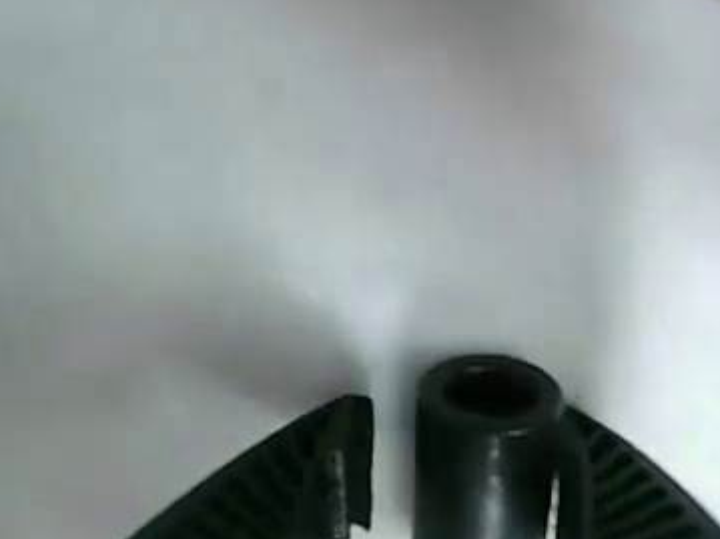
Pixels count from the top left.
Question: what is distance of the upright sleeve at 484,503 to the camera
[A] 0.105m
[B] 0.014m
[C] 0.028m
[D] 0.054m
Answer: [A]

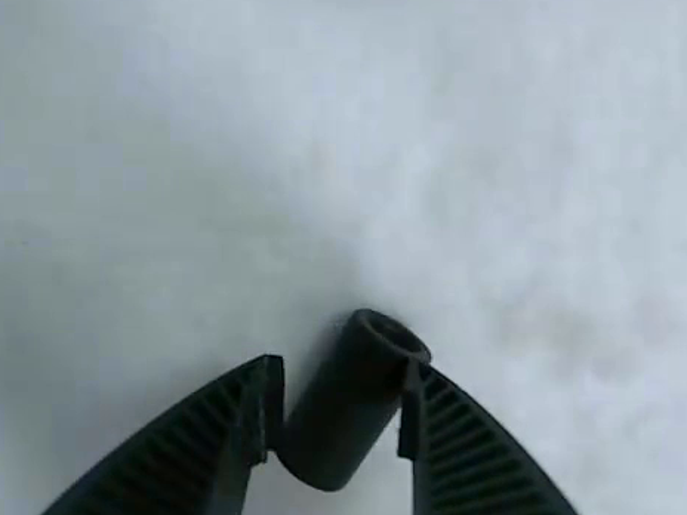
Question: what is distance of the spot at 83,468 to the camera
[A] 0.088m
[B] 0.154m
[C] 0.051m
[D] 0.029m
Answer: [B]

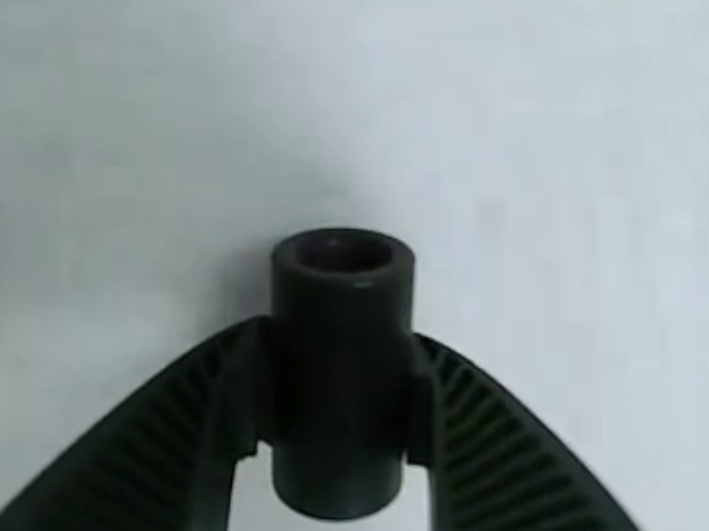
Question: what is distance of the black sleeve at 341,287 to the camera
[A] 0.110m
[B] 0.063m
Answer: [A]

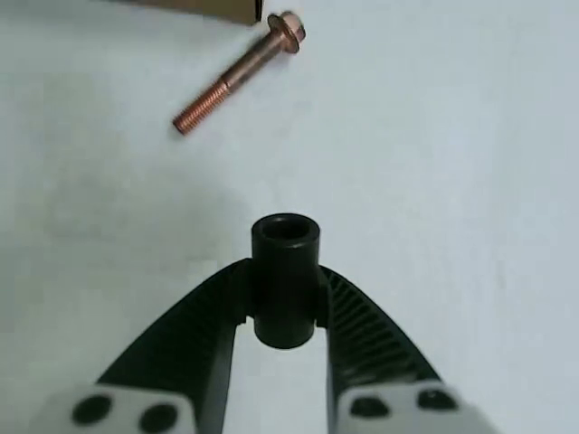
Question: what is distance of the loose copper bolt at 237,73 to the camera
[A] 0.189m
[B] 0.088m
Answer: [A]

